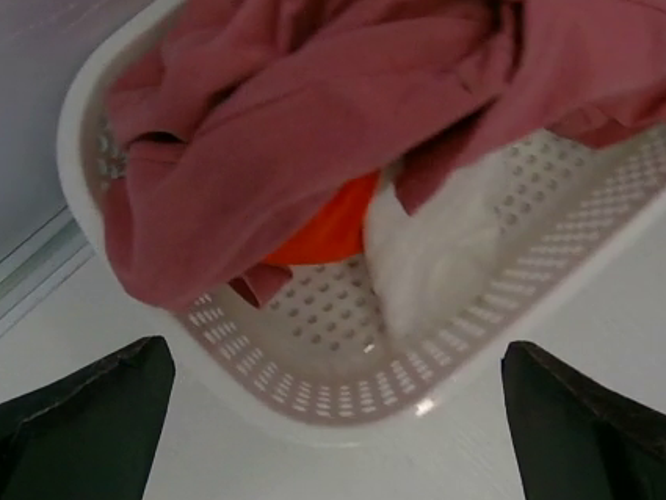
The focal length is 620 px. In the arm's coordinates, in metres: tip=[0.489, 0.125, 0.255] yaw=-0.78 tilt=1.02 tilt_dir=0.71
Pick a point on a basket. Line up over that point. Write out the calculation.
Basket: pixel (307, 361)
Spot straight below the gripper: (303, 360)
Offset right in the picture ≈ 0.003 m
Offset up in the picture ≈ 0.000 m
Picture right, in the arm's axes = (cos(yaw), sin(yaw)) = (cos(-0.78), sin(-0.78)) = (0.711, -0.703)
Picture up, in the arm's axes = (-sin(yaw), cos(yaw)) = (0.703, 0.711)
Move = offset right · picture right + offset up · picture up = 0.003 · (0.711, -0.703) + 0.000 · (0.703, 0.711) = (0.002, -0.002) m
New position = tip + move = (0.489, 0.125) + (0.002, -0.002) = (0.491, 0.123) m
Distance to move = √(0.002² + (-0.002)²) = 0.003 m
Already lined up (within 0.02 m)? 0.003 < 0.02, so yes
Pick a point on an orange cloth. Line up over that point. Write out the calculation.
Orange cloth: pixel (328, 239)
Spot straight below the gripper: (303, 360)
Offset right in the picture ≈ 0.008 m
Offset up in the picture ≈ 0.059 m
Picture right, in the arm's axes = (cos(yaw), sin(yaw)) = (cos(-0.78), sin(-0.78)) = (0.711, -0.703)
Picture up, in the arm's axes = (-sin(yaw), cos(yaw)) = (0.703, 0.711)
Move = offset right · picture right + offset up · picture up = 0.008 · (0.711, -0.703) + 0.059 · (0.703, 0.711) = (0.047, 0.036) m
New position = tip + move = (0.489, 0.125) + (0.047, 0.036) = (0.536, 0.161) m
Distance to move = √(0.047² + 0.036²) = 0.059 m
Already lined up (within 0.02 m)? 0.059 ≥ 0.02, so no
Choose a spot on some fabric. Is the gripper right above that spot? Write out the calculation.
Fabric: pixel (425, 35)
Spot straight below the gripper: (303, 360)
Offset right in the picture ≈ 0.035 m
Offset up in the picture ≈ 0.114 m
Picture right, in the arm's axes = (cos(yaw), sin(yaw)) = (cos(-0.78), sin(-0.78)) = (0.711, -0.703)
Picture up, in the arm's axes = (-sin(yaw), cos(yaw)) = (0.703, 0.711)
Move = offset right · picture right + offset up · picture up = 0.035 · (0.711, -0.703) + 0.114 · (0.703, 0.711) = (0.105, 0.056) m
New position = tip + move = (0.489, 0.125) + (0.105, 0.056) = (0.594, 0.181) m
Distance to move = √(0.105² + 0.056²) = 0.119 m
Lined up (within 0.02 m)? 0.119 ≥ 0.02, so no
